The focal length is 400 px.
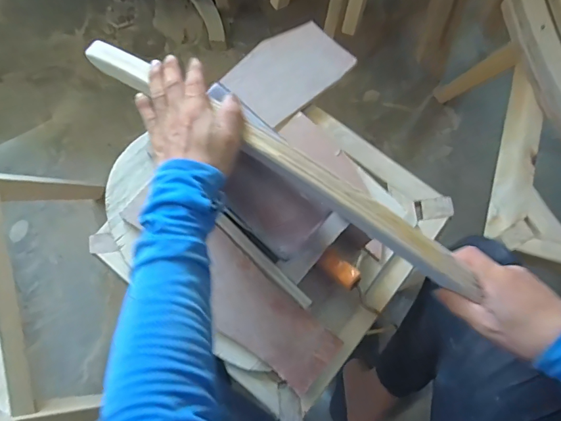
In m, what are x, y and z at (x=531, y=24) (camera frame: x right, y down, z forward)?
(0.435, -0.321, 0.699)

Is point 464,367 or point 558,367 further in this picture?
point 464,367

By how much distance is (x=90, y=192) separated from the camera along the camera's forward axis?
93.6 cm

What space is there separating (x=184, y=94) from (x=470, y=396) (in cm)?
51.0

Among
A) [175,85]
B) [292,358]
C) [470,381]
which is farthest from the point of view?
[292,358]

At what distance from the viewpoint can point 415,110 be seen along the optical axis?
112.5 cm

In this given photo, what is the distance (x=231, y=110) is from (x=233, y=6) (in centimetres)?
93.5

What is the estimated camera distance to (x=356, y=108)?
1.155 m

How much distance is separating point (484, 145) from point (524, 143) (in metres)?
0.397

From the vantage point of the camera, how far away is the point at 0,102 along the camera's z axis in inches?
47.24

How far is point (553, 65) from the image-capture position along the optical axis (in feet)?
2.234

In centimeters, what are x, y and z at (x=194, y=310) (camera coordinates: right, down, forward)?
(-7.3, 8.5, 34.3)

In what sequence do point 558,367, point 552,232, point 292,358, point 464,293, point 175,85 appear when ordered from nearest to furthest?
point 558,367, point 464,293, point 175,85, point 292,358, point 552,232

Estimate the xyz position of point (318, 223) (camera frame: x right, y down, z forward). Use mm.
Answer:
(45, 16, 467)

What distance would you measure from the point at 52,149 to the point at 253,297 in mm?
844

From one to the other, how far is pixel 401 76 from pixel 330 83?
58.3cm

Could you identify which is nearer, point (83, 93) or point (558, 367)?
point (558, 367)

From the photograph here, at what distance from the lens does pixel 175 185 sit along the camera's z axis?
389 mm

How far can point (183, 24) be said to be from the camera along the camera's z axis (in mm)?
1222

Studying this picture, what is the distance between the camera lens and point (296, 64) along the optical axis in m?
0.714

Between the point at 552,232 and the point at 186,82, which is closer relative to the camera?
the point at 186,82

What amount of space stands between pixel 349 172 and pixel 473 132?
600mm

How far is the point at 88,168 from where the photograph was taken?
1.142 metres
